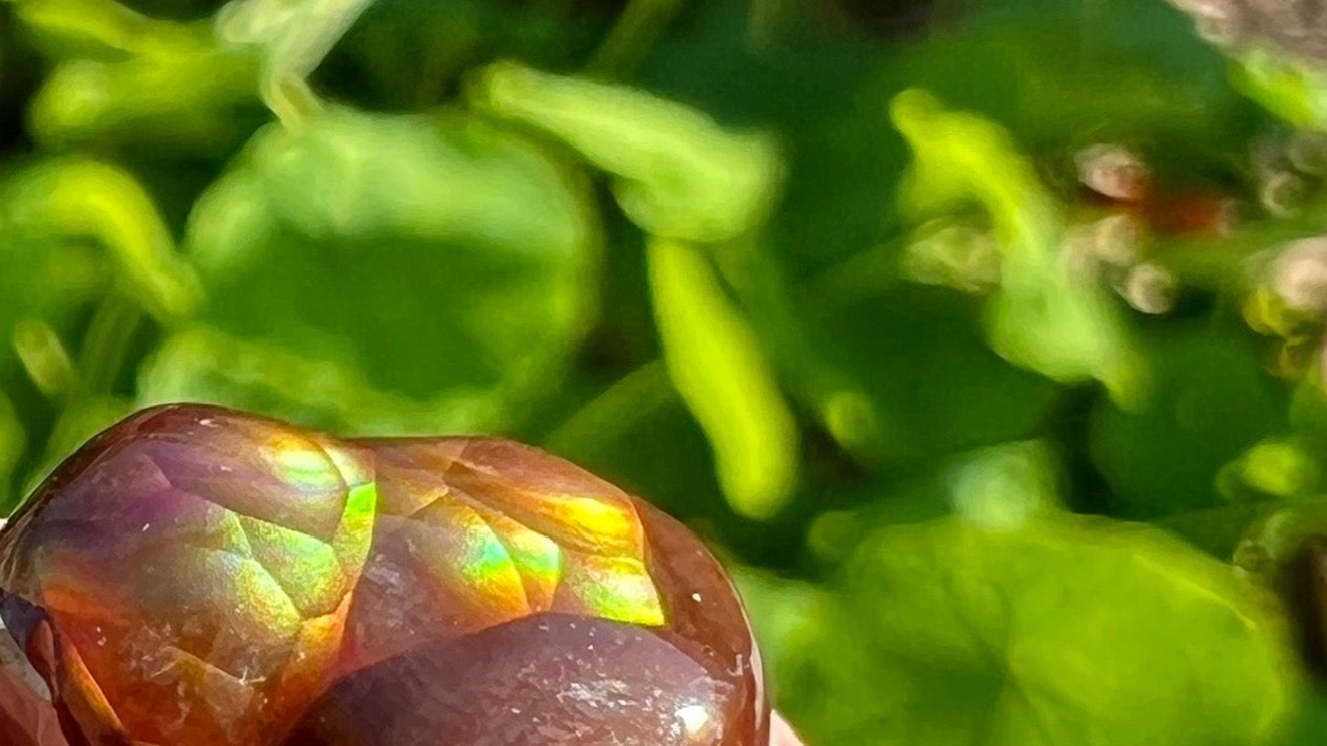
- How far from the camera would you say the green leaf located at <1036, 688> is?
a. 0.233 m
b. 0.415 m
- a. 0.233 m
